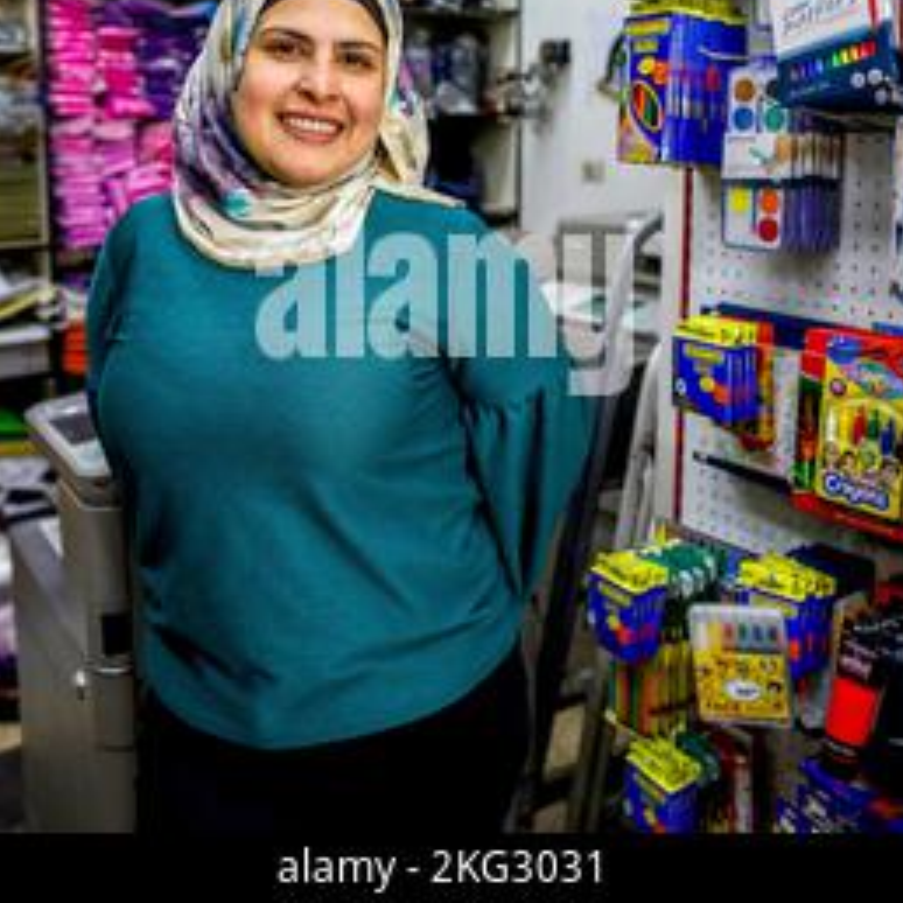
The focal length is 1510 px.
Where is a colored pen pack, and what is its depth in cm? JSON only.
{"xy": [862, 428], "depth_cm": 152.2}
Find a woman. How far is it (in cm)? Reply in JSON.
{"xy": [327, 439], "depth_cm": 138.2}
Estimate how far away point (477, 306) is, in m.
1.44
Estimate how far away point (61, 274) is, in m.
3.46
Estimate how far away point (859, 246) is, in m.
1.61
